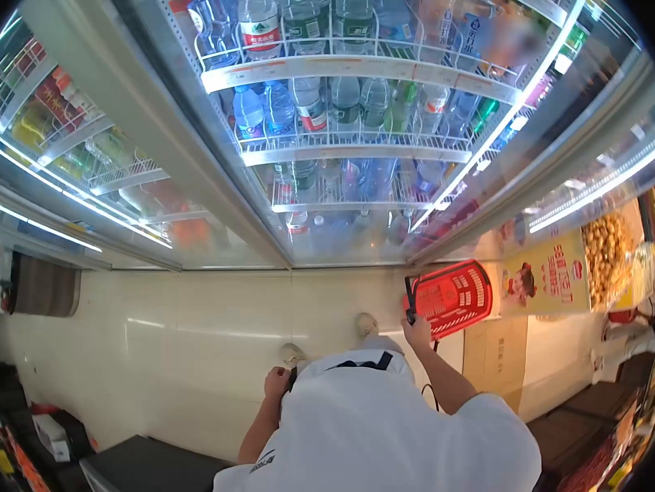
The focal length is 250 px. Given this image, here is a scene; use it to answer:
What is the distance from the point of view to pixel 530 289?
1.111 meters

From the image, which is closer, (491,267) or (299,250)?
(299,250)

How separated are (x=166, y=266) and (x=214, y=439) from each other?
1.231 m

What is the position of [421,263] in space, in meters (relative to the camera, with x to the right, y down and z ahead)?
(0.488, 0.088, 1.245)

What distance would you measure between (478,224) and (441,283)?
2.624 ft

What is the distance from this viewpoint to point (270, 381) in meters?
0.637

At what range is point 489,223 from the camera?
2.202 feet

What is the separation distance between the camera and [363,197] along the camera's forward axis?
3.118 ft

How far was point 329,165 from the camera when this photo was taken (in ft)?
2.913

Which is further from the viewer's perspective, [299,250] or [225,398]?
[225,398]

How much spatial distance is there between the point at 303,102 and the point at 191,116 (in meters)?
0.300

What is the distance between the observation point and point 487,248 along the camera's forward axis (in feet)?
5.037

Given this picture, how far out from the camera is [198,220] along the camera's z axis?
3.538ft

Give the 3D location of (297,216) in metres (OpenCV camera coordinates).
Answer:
(-0.131, -0.129, 1.087)

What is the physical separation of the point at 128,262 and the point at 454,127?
190.1 cm

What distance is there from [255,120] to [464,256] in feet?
5.400

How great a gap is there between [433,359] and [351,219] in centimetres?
73.1

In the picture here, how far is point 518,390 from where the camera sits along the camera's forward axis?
1319 millimetres

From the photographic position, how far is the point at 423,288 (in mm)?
1444

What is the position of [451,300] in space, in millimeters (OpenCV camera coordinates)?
(758, 328, 1381)
